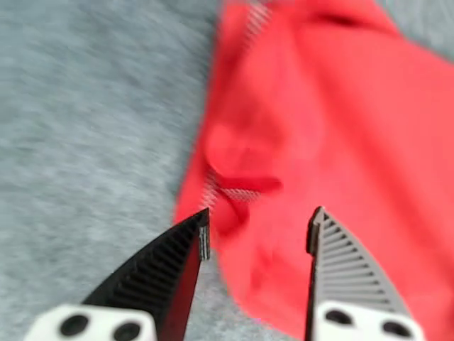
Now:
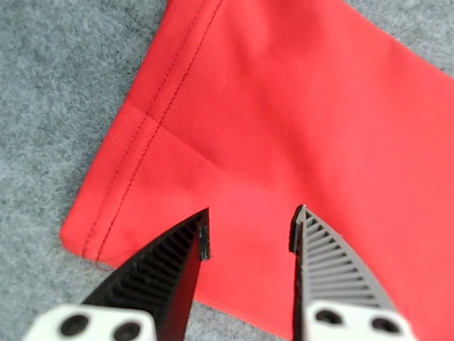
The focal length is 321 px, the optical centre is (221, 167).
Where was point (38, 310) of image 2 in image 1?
hidden
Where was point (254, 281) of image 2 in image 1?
hidden
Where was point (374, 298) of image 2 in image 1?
on the gripper
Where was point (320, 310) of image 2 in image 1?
on the gripper
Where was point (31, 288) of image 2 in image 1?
hidden
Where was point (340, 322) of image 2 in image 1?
on the gripper
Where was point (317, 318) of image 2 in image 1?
on the gripper
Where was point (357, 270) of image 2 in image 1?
on the gripper
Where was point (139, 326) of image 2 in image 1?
on the gripper
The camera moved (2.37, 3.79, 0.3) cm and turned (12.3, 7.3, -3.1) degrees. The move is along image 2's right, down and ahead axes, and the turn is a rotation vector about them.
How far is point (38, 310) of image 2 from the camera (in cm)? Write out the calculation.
Same point in image 1: hidden, so can't triangulate
Depth by eye ≈ 14.9 cm
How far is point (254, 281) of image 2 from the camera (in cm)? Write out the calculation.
Same point in image 1: hidden, so can't triangulate
Depth by eye ≈ 15.6 cm
